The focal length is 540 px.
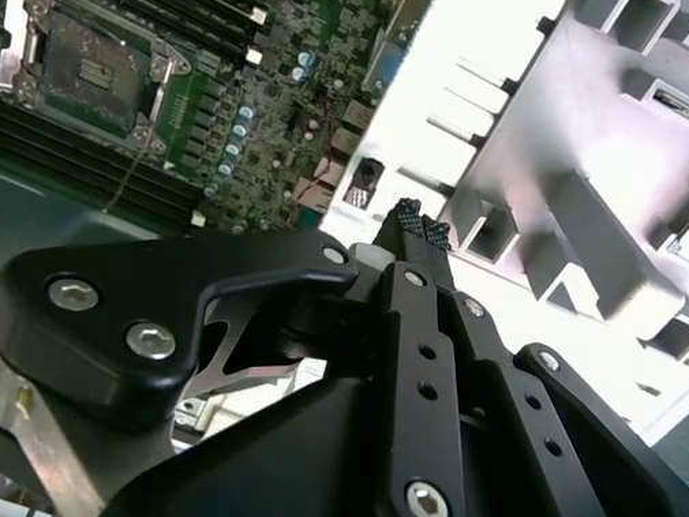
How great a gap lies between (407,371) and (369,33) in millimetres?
273

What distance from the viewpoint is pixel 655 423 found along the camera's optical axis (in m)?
0.476

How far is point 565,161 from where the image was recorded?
0.356 meters

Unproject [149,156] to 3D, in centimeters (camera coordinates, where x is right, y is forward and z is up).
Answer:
(-12.7, 36.1, 6.7)

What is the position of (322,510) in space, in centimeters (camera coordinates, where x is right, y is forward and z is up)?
(-0.3, 6.4, -3.0)

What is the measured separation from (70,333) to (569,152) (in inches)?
13.66

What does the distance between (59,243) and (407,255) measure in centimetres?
28.3

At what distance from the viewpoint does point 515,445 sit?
81mm

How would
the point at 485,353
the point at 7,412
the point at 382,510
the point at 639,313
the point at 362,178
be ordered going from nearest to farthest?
the point at 382,510 → the point at 7,412 → the point at 485,353 → the point at 362,178 → the point at 639,313

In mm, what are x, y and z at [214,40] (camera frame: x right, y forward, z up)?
(-75, 321, 127)

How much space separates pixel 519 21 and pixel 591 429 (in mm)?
289

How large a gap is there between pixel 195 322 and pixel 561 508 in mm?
57

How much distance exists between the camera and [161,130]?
1.153 ft

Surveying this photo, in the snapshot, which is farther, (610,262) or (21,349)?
(610,262)

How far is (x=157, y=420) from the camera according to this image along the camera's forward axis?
0.074 meters

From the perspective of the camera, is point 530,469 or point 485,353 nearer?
point 530,469

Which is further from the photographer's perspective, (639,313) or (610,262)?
(610,262)

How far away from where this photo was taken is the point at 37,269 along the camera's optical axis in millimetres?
77

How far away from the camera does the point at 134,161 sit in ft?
1.189

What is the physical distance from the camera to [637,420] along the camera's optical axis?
476 millimetres

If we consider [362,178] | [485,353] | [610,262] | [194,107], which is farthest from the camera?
[194,107]

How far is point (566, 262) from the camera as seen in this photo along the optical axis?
1.151 ft

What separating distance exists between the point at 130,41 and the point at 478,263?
0.274 metres
